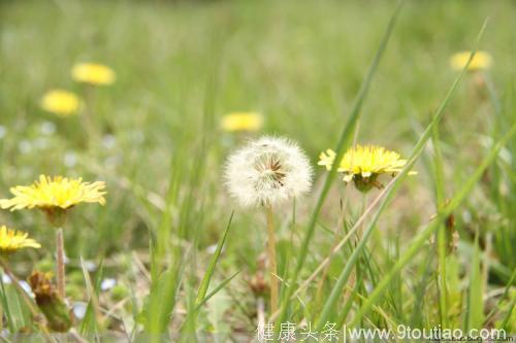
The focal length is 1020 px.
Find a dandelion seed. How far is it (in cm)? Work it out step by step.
Position in the image: (268, 184)
Endpoints: (266, 137), (272, 310)
Size in the image = sqrt((272 - 266)**2 + (310 - 137)**2) = 173 px
Actual size ~ 8.0 cm
Depth = focal length * actual size / size in the image = 1020 * 8.0 / 173 = 47.2 cm
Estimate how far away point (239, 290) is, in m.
0.601
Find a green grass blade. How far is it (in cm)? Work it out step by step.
Position in the image: (386, 201)
Endpoints: (316, 327), (483, 26)
Size in the image = sqrt((483 - 316)**2 + (327 - 26)**2) = 344 px
Actual size ~ 14.1 cm
Depth = focal length * actual size / size in the image = 1020 * 14.1 / 344 = 41.8 cm
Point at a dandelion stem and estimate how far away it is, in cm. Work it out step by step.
Position in the image: (271, 260)
Endpoints: (269, 206), (275, 311)
Size in the image = sqrt((275 - 269)**2 + (311 - 206)**2) = 105 px
Actual size ~ 4.8 cm
Depth = focal length * actual size / size in the image = 1020 * 4.8 / 105 = 46.6 cm
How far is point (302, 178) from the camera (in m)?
0.471
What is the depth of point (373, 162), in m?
0.478
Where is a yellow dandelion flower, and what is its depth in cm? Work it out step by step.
Position in the image: (364, 165)
Endpoints: (318, 163), (415, 173)
Size in the image = sqrt((415 - 318)**2 + (173 - 163)**2) = 98 px
Actual size ~ 4.6 cm
Depth = focal length * actual size / size in the image = 1020 * 4.6 / 98 = 47.9 cm
